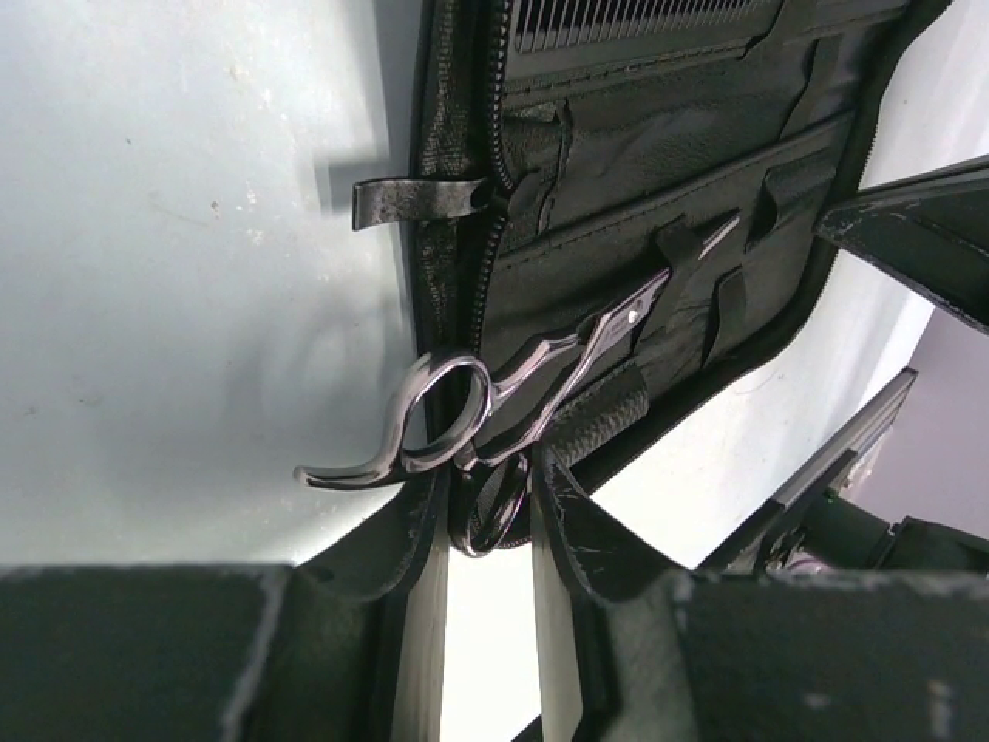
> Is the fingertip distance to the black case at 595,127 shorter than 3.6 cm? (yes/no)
No
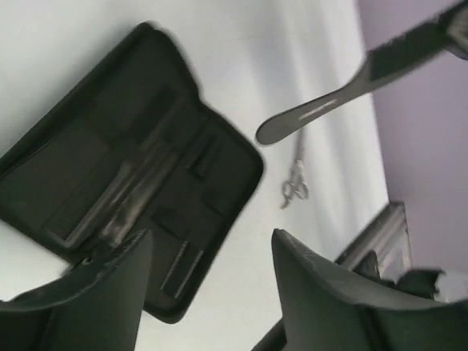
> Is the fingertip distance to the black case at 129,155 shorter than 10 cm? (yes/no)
No
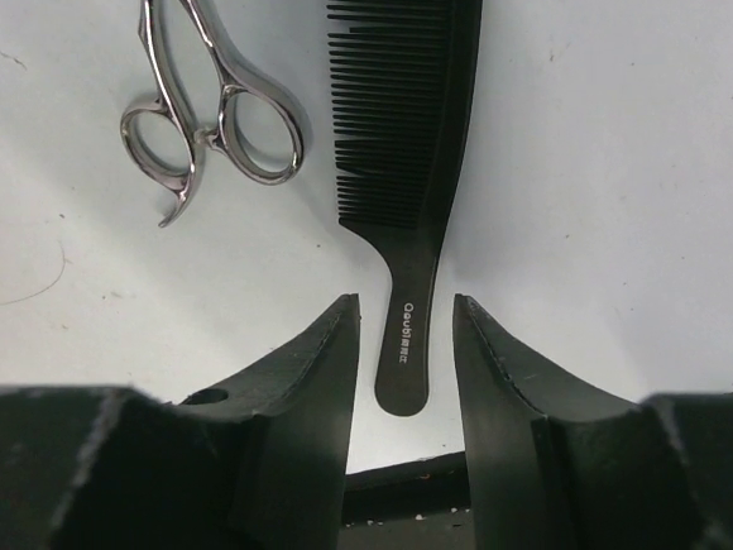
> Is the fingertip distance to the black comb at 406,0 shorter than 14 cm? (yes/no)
Yes
